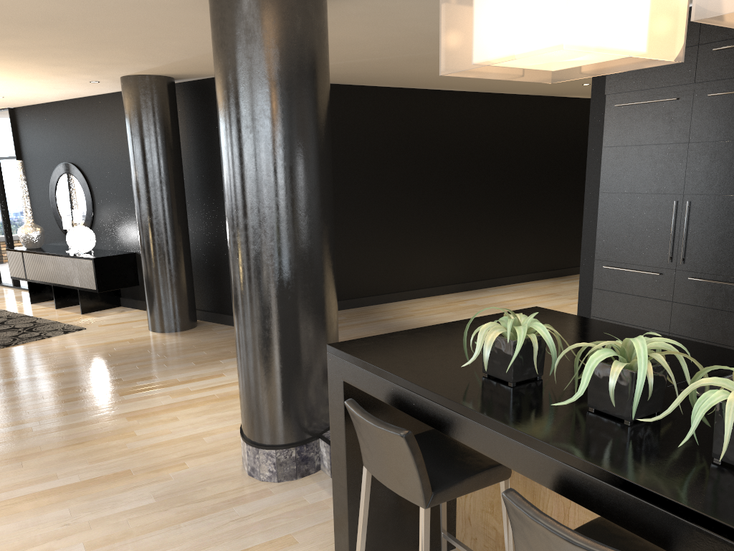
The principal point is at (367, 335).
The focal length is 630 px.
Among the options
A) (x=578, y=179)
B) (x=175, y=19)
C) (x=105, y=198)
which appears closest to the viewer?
(x=175, y=19)

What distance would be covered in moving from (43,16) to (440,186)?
216 inches

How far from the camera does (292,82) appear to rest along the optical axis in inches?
126

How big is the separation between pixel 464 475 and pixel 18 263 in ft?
28.6

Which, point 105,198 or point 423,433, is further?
point 105,198

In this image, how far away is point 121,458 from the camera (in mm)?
4018

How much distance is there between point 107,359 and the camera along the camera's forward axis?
6.19 meters

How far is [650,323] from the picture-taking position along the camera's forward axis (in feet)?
15.6

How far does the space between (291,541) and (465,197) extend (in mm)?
6728

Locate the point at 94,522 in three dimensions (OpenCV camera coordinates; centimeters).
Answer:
(-141, 97, 329)

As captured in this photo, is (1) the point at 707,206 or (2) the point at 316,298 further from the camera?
(1) the point at 707,206

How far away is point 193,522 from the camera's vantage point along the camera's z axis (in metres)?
3.26

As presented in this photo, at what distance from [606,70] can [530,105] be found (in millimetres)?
7498

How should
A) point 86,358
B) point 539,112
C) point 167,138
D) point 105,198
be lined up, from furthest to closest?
1. point 539,112
2. point 105,198
3. point 167,138
4. point 86,358

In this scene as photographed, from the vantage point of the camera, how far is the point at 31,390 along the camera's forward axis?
5346mm

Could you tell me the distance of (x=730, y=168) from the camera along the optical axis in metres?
4.10

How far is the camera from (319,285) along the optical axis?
3.59 metres

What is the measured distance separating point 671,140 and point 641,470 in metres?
3.73

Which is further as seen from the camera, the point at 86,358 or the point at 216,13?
the point at 86,358

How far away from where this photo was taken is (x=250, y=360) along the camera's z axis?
353 cm

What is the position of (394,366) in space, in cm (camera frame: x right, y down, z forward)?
(10, 11, 222)

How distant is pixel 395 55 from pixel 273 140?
3.06 m

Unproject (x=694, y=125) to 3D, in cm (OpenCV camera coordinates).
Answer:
(220, -141, 426)
